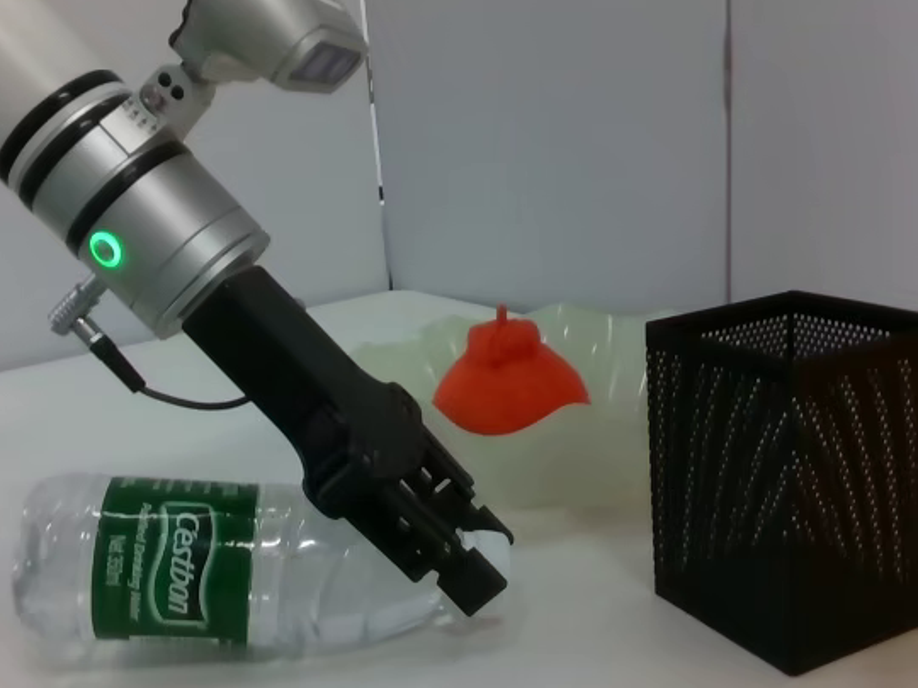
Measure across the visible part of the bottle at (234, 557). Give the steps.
True size ≈ 5.9 cm
Edges: (234, 484), (234, 648)
Size in pixels = 648 - 484 = 164 px
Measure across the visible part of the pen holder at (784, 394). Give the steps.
True size ≈ 14.1 cm
Edges: (782, 294), (782, 670)
Size in pixels = 670 - 294 = 376 px
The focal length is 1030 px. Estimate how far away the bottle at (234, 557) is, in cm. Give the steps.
Depth = focal length × true size / size in pixels = 1030 × 5.9 / 164 = 37.1 cm
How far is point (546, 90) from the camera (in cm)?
80.5
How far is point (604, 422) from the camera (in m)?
0.451
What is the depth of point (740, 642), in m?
0.363
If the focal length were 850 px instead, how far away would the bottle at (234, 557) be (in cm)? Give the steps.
Depth = focal length × true size / size in pixels = 850 × 5.9 / 164 = 30.6 cm
